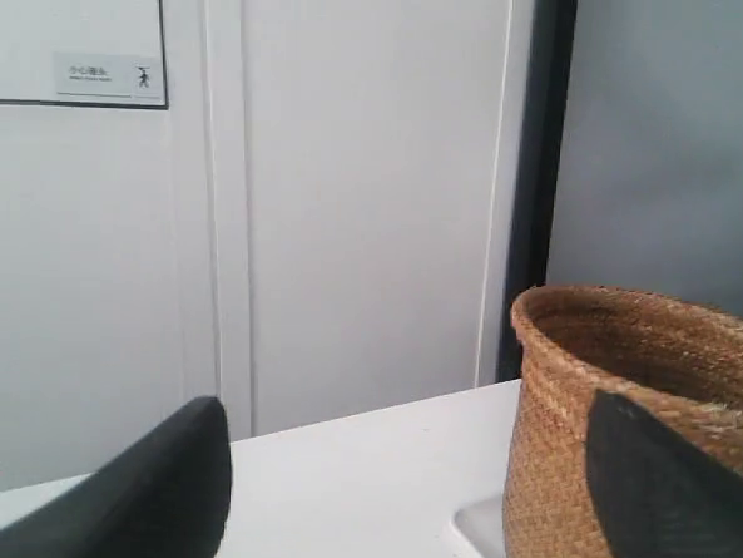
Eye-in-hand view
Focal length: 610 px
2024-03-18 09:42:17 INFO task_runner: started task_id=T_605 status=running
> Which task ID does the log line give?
T_605
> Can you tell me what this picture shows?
A brown woven basket stands at the right on a white surface, with pale wall panels and a small sign behind it and two dark, blurry gripper fingers in the foreground.
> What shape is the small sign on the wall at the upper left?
Rectangular
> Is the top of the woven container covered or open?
The top of the woven container is open.
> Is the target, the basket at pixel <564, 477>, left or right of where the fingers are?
right
